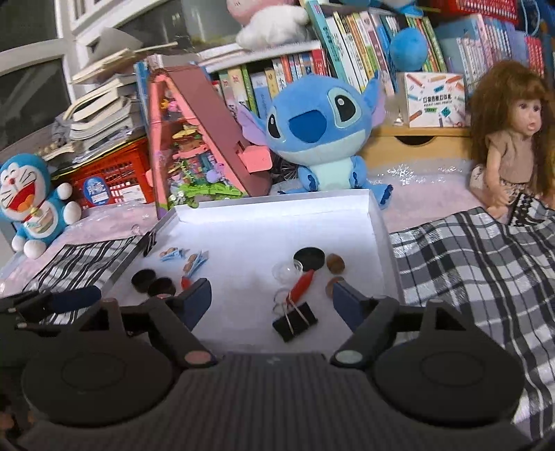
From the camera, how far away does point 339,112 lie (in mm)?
284

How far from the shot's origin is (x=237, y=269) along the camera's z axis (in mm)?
282

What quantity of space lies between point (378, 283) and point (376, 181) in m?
0.219

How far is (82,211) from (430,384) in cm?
73.0

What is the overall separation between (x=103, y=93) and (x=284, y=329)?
51.0 cm

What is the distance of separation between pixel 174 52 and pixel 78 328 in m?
0.586

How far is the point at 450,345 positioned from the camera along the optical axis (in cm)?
5.2

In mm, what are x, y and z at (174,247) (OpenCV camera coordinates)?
(-133, 35, 324)

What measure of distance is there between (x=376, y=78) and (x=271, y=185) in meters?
0.248

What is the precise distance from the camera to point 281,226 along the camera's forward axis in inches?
13.17

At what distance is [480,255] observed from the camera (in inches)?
8.27

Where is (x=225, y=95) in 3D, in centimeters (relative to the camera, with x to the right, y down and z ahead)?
(-9.0, -23.0, 42.7)

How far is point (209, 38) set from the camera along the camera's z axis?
590 millimetres

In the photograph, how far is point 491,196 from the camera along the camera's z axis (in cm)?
27.2

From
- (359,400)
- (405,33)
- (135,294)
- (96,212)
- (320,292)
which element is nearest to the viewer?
(359,400)

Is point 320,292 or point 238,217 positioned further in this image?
point 238,217

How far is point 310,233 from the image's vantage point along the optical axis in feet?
1.026

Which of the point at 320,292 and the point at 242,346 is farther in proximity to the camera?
the point at 320,292

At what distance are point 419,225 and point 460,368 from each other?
0.905 ft

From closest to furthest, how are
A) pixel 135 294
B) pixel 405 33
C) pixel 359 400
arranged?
1. pixel 359 400
2. pixel 135 294
3. pixel 405 33

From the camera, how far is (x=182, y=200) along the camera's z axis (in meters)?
0.395

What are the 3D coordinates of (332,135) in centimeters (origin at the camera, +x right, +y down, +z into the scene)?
(6.9, -10.3, 29.7)
